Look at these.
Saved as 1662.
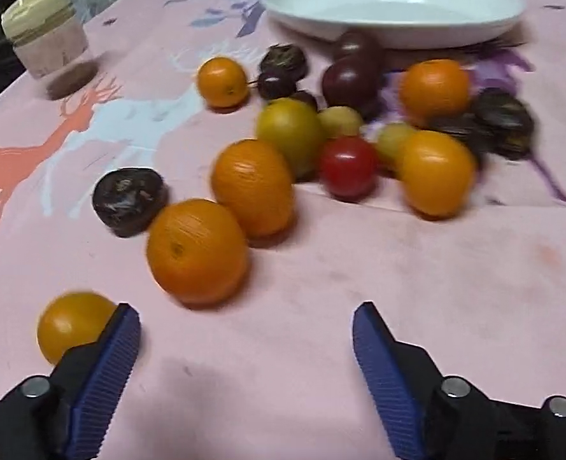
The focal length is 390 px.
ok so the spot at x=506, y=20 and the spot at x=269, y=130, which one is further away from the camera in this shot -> The spot at x=506, y=20.
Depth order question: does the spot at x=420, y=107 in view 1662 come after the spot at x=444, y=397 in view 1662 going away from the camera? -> Yes.
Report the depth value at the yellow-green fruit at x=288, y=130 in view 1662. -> 18.6 cm.
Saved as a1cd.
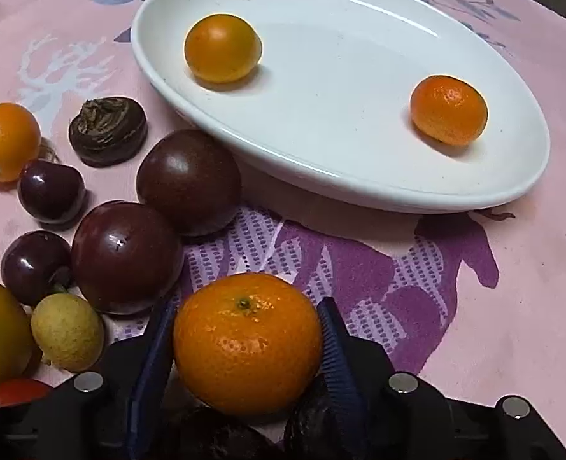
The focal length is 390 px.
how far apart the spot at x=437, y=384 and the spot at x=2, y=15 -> 40.9 cm.
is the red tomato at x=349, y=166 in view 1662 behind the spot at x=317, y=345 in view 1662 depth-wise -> Yes.
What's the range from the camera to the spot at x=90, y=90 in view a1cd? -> 19.7 cm.
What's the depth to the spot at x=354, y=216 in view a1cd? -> 17.1 cm.
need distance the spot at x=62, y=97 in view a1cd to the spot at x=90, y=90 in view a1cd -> 1.8 cm.
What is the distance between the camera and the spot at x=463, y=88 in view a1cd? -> 17.9 cm.
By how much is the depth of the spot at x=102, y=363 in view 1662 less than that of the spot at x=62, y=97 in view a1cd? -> 10.7 cm.
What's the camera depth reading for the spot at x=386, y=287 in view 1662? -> 15.5 cm.
